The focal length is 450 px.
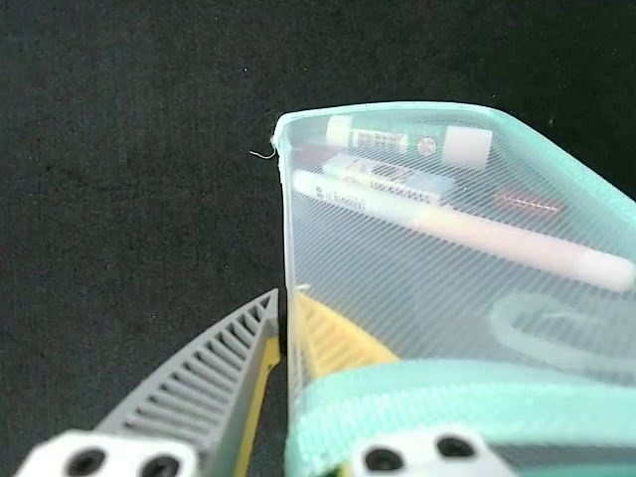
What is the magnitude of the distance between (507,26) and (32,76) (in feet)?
0.923

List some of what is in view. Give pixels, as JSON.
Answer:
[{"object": "white marker", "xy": [517, 243]}, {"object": "mesh", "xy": [447, 279]}]

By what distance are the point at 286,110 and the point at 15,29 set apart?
0.181 meters

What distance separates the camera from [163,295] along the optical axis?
26.3cm

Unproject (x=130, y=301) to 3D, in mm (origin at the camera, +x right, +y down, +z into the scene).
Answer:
(-110, 38, 265)

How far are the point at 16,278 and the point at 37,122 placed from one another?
0.096m

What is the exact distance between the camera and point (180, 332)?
26.1 cm

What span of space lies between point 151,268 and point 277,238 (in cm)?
7.7

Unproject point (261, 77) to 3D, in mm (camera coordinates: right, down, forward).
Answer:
(-33, -93, 261)

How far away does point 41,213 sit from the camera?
0.273 metres

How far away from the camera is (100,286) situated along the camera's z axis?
10.52 inches

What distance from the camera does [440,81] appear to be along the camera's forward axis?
250 mm

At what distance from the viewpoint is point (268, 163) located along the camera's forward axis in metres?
0.259

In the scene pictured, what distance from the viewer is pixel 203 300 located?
10.25 inches

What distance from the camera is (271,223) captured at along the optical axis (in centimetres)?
25.8
